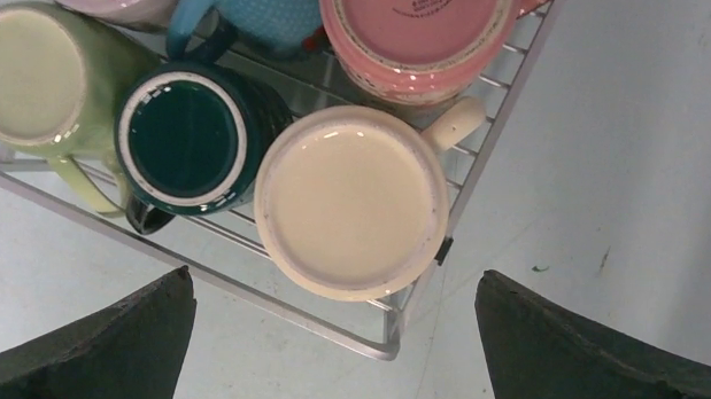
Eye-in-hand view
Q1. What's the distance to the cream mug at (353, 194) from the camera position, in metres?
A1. 0.253 m or so.

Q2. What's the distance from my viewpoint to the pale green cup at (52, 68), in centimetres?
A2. Estimated at 25.8 cm.

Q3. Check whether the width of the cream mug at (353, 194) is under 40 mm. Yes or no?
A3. No

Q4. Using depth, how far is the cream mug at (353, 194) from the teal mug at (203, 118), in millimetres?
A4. About 87 mm.

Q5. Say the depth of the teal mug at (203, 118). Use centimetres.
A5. Close to 25.6 cm.

